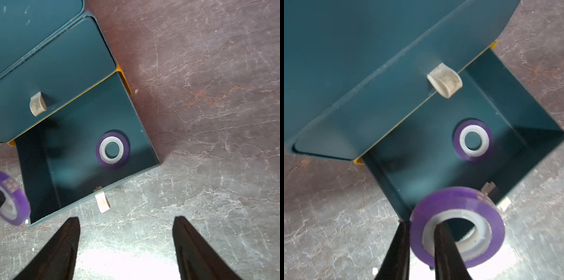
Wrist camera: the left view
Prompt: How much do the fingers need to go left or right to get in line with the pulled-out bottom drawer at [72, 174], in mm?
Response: left by 89

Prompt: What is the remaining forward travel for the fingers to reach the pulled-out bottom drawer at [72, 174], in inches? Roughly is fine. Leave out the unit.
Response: 6

